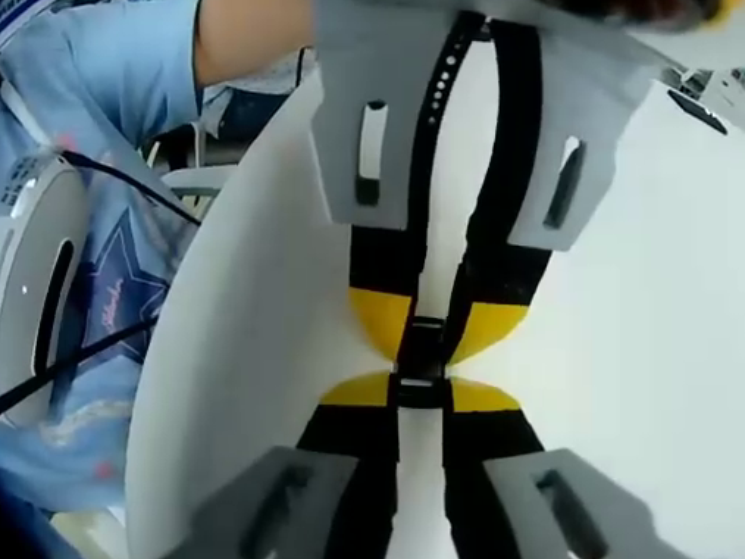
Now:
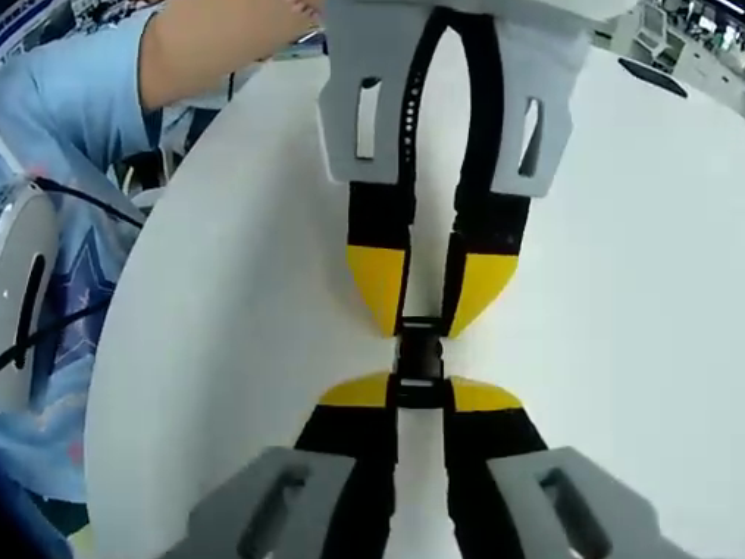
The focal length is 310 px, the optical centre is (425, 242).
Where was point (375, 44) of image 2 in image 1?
moved
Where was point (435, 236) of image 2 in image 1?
hidden
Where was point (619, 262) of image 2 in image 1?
[684, 299]
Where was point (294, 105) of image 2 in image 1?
hidden
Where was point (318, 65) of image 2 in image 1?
hidden
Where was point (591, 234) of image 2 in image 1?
[664, 272]
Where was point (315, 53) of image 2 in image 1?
hidden
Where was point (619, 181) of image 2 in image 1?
[681, 222]
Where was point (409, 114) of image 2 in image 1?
moved
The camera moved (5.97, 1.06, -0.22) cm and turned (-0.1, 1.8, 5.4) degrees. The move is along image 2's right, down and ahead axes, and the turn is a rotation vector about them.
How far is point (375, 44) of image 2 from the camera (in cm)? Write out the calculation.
Match in image 1: it moved, so can't triangulate
Estimated depth ≈ 8.0 cm
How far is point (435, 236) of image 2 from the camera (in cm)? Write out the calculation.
Match in image 1: hidden, so can't triangulate
Estimated depth ≈ 17.5 cm
